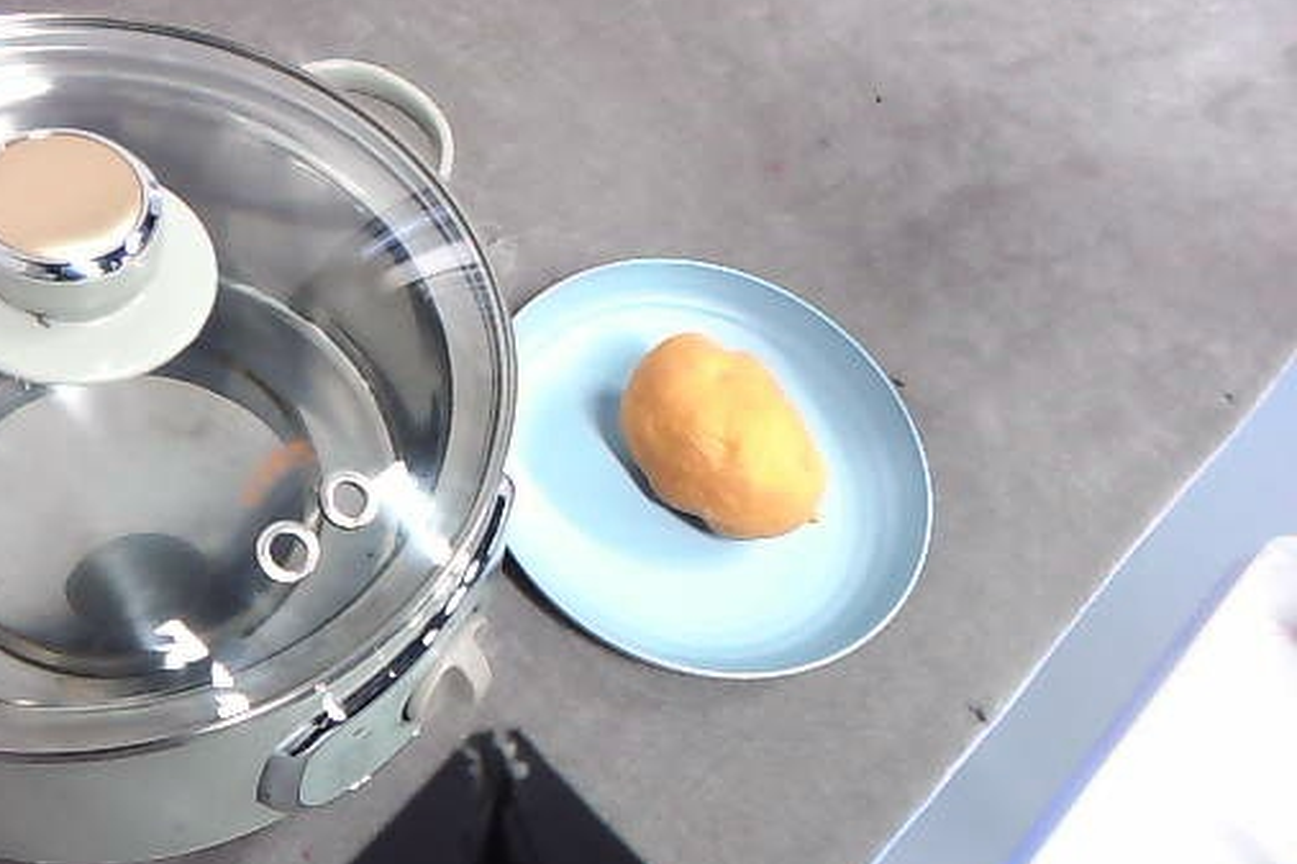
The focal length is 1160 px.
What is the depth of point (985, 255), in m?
0.599
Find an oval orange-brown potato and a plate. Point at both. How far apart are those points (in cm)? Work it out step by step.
Oval orange-brown potato: at (724, 449), depth ≈ 45.6 cm
Plate: at (690, 598), depth ≈ 47.5 cm
Difference in the image plane ≈ 6.0 cm
Depth difference = 47.5 - 45.6 = 1.9 cm
Total distance = √(difference in the image plane² + depth difference²) = √(6.0² + 1.9²) = 6.3 cm
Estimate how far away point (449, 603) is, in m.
0.330
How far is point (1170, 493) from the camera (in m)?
0.549
